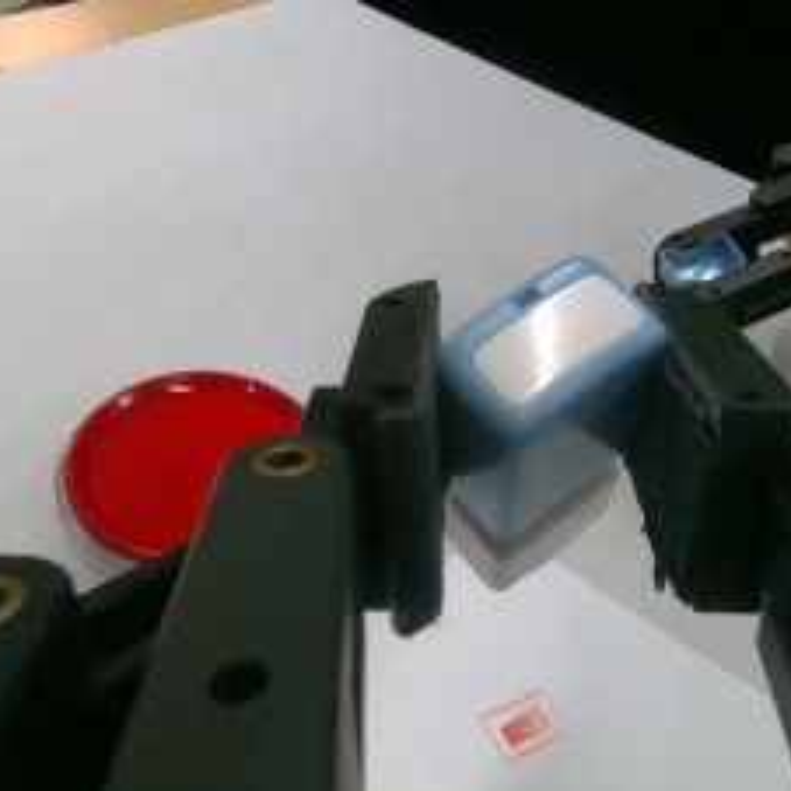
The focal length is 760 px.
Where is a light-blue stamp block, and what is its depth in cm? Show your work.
Pixel: (547, 397)
Endpoints: (449, 467), (649, 308)
Span in pixels = √((649 - 449)² + (467 - 308)²) = 256 px
True span ≈ 3.2 cm
Distance from the camera = focal length × true span / span in pixels = 760 × 3.2 / 256 = 9.5 cm
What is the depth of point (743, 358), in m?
0.09
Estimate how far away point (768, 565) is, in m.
0.08
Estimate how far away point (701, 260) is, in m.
0.25
